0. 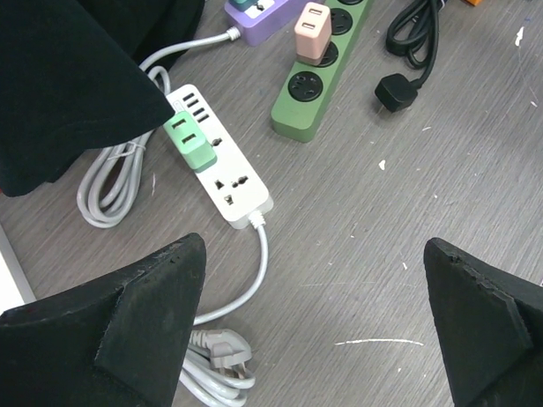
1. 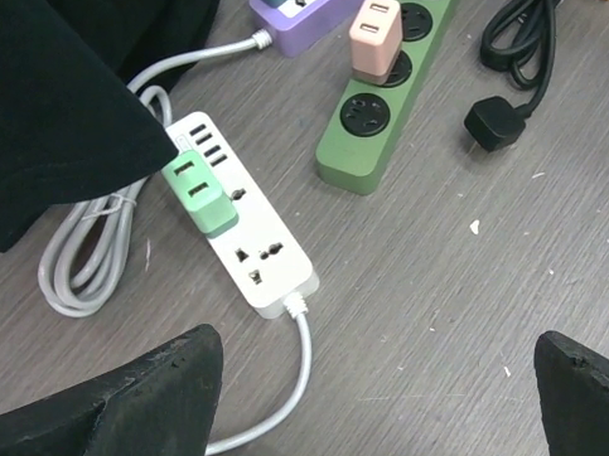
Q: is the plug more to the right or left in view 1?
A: right
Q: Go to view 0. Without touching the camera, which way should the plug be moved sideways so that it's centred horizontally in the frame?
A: left
